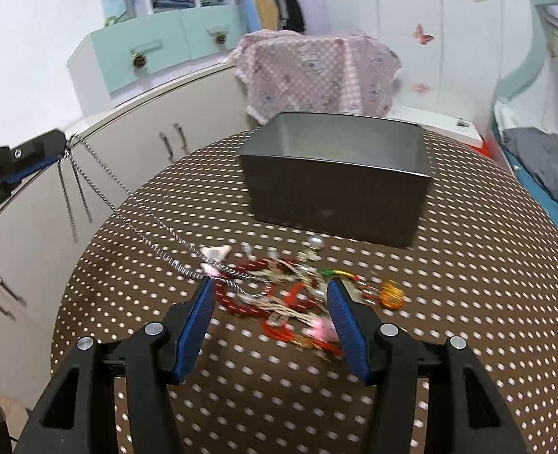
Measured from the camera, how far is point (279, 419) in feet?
0.34

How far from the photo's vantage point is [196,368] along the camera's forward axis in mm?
130

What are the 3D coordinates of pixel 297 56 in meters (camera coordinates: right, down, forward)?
(0.078, -0.645, 0.779)

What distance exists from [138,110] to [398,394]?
2.650 feet

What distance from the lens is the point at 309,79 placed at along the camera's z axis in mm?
823

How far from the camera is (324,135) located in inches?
9.17

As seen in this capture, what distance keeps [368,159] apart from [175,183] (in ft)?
0.74

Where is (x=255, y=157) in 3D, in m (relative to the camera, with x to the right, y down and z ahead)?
(-0.017, -0.050, 0.172)

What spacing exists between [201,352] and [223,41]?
1.14 metres

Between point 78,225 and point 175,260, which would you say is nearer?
point 175,260

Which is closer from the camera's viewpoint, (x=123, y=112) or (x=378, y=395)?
(x=378, y=395)

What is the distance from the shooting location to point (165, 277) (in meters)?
0.18

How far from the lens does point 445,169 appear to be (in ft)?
0.80

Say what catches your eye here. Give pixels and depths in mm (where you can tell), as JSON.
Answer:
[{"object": "tabletop", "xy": [471, 280], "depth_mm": 145}, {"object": "orange trinket", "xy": [391, 294], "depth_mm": 145}, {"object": "silver chain", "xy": [112, 207]}]

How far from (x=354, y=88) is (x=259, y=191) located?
76.2 centimetres

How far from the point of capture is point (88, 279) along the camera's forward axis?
0.19 m

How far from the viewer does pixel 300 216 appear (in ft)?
0.65

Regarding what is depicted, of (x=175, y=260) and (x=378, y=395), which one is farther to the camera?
(x=175, y=260)
